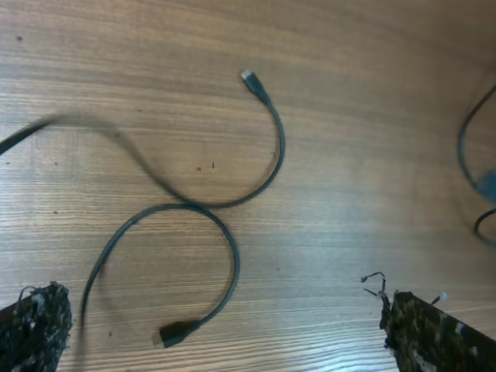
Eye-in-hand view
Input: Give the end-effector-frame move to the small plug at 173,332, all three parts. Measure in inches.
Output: left by 2.6 inches; down by 9.1 inches; forward by 7.3 inches
